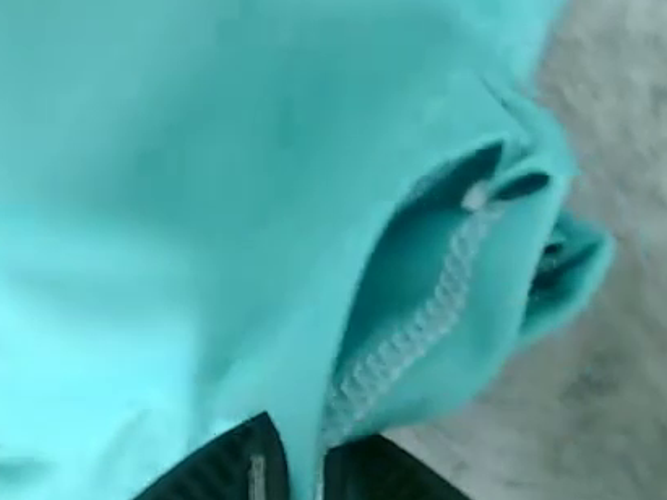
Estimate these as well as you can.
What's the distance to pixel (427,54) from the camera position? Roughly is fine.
14 cm
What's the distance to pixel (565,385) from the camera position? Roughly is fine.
16 cm
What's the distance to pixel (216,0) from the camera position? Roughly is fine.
14 cm
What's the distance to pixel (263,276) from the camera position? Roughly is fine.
15 cm
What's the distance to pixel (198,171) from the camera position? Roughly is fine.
14 cm
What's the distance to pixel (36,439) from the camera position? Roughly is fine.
16 cm
